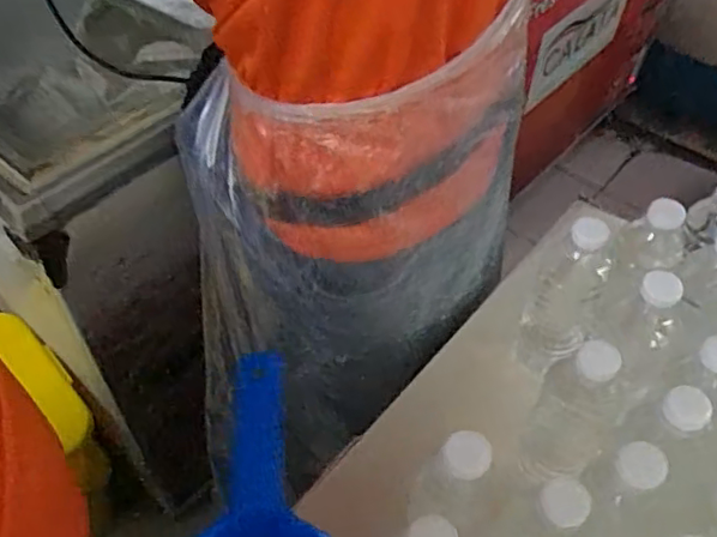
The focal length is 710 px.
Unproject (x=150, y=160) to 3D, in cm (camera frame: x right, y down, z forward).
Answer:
(-22.1, -11.5, 75.1)

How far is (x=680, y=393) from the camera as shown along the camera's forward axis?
45.6 cm

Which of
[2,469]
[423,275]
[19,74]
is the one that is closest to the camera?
[2,469]

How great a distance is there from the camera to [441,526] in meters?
0.398

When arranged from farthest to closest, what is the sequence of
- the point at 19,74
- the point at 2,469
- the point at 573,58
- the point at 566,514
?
the point at 573,58 → the point at 19,74 → the point at 566,514 → the point at 2,469

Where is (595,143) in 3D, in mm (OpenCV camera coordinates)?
(771, -408, 2302)

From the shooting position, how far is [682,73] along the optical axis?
212.2 centimetres

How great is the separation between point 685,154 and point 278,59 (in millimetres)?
2062

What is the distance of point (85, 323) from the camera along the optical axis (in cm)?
89.1

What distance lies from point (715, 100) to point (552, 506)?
2066 mm

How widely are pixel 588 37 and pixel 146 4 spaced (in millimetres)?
1067

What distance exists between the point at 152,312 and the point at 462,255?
452 millimetres

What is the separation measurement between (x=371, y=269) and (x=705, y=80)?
1930mm

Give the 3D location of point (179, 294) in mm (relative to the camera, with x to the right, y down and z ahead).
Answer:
(-229, 33, 904)

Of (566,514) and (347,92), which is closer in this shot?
(566,514)

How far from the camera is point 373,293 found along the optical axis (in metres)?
0.600

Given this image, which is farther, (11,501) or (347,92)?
(347,92)

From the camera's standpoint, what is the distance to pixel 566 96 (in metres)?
1.749

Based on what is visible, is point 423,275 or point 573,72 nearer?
point 423,275

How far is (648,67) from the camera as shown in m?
2.144

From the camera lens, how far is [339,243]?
0.572 metres

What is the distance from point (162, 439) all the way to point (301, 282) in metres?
0.553

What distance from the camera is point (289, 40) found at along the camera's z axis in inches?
17.46
